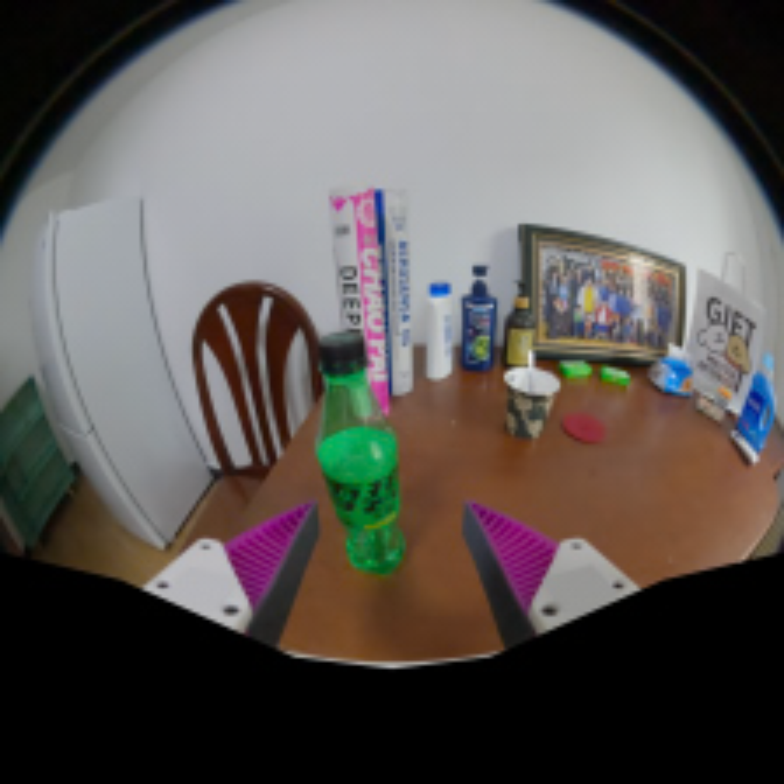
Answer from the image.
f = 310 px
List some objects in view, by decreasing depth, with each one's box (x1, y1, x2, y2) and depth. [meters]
- brown wooden chair: [192, 284, 322, 480]; 0.756 m
- framed group photo: [518, 224, 686, 364]; 0.664 m
- small green object: [560, 360, 592, 378]; 0.647 m
- blue bottle: [462, 266, 497, 371]; 0.619 m
- white bottle: [427, 284, 452, 382]; 0.591 m
- patterned paper cup: [504, 368, 560, 438]; 0.492 m
- red round coaster: [564, 413, 606, 444]; 0.473 m
- pink and white box: [329, 189, 388, 413]; 0.387 m
- green plastic bottle: [315, 329, 406, 574]; 0.202 m

